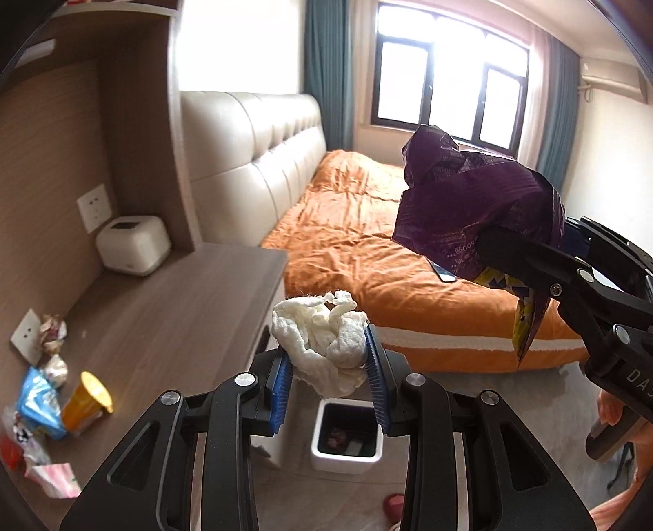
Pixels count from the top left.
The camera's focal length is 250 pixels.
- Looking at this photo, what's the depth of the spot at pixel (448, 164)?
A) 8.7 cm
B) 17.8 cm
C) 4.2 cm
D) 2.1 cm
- A
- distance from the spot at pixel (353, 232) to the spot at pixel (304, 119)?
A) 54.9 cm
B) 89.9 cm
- B
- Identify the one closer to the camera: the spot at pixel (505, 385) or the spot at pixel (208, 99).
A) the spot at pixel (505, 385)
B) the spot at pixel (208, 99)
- B
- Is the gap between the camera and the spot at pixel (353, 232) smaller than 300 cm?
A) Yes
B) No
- A
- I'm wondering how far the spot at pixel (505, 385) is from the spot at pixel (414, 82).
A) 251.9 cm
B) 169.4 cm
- A
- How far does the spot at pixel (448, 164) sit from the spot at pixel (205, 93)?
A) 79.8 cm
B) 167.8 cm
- A
